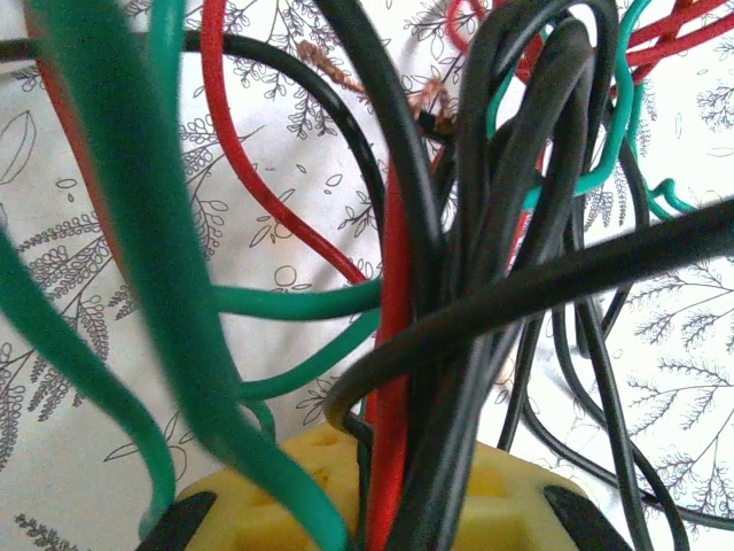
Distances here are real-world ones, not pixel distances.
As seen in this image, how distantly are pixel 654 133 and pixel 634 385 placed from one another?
0.287ft

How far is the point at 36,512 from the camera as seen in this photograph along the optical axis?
95mm

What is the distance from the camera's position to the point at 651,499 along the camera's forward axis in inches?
4.84

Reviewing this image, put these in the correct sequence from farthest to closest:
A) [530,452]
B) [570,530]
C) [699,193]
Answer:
[699,193]
[530,452]
[570,530]

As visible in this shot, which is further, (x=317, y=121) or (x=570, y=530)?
(x=317, y=121)

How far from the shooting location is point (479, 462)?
0.072 m

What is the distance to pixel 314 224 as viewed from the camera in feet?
0.401

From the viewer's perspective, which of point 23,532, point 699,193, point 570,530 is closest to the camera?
point 570,530

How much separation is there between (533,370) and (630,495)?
36 mm

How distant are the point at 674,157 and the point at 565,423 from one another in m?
0.101

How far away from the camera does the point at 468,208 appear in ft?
0.184

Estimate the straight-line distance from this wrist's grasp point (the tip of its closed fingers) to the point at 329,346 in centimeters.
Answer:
2.6

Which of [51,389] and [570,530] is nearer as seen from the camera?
[570,530]

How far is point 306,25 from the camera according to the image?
135 millimetres

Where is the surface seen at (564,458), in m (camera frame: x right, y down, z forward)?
(0.053, 0.050, 0.122)

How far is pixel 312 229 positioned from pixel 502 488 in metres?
0.080

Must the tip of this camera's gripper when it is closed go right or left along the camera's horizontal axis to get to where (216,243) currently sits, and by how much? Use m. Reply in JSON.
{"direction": "left", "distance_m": 0.042}

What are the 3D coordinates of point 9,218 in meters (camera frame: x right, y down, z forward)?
(-0.087, -0.014, 0.107)

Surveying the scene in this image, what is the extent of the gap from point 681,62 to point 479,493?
177 millimetres

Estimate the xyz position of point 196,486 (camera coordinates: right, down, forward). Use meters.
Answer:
(-0.026, 0.032, 0.067)

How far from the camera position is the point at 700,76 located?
164mm

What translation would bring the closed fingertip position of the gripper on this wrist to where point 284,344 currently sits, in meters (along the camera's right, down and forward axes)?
(-0.024, -0.017, 0.020)

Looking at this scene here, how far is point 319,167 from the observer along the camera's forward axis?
0.414ft

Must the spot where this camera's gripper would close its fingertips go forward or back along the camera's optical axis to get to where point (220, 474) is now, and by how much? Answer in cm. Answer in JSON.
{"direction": "back", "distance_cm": 2.4}

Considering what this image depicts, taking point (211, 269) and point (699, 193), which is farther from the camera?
point (699, 193)

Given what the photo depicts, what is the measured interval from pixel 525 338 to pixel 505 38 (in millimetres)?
72

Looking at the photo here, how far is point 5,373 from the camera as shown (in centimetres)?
10.0
